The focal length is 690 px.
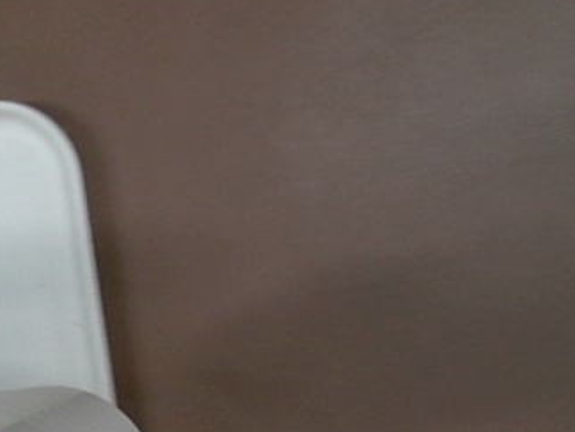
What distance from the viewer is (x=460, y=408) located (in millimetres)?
294

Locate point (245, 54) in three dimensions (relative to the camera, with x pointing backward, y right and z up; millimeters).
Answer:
(-282, -18, 65)

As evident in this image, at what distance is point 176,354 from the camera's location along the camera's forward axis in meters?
0.282

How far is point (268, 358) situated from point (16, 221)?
11.9cm

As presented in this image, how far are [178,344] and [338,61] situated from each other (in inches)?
5.20

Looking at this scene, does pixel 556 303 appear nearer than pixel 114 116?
No

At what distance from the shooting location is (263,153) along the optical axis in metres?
0.284

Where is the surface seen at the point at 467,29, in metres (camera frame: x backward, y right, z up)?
(-0.291, 0.070, 0.073)

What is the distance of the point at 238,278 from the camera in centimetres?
28.4

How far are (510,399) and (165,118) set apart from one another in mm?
184

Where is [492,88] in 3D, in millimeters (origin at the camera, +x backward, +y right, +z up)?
(-293, 81, 50)

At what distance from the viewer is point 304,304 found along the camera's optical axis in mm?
287

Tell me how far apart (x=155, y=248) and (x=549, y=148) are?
0.539ft

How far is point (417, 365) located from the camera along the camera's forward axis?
0.959 ft

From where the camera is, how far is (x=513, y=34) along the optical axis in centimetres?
29.3

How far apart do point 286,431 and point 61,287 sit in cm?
11.2

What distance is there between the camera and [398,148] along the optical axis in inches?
11.40

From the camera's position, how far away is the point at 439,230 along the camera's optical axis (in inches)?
11.49

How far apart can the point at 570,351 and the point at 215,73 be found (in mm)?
185

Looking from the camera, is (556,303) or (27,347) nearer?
(27,347)
